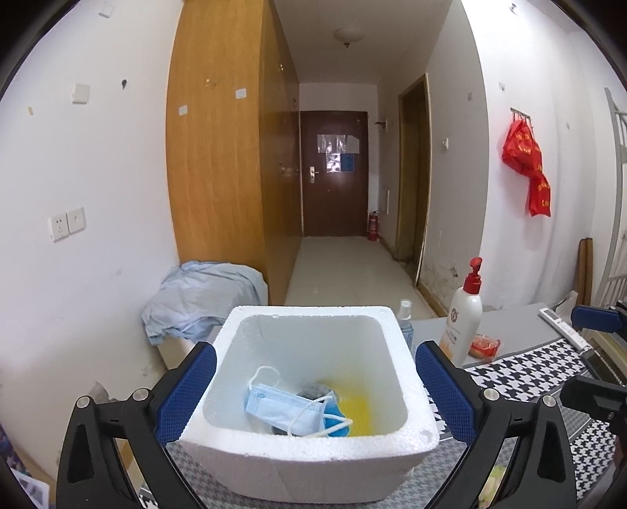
Q1. What's the distance to the point at 284,213 from the camera position? (Unit: meters)
A1. 2.05 m

Q2. depth of the white foam box @ 313,466
(Unit: meters)
A2. 0.11 m

Q3. the depth at the point at 370,226? (Unit: meters)
A3. 3.62 m

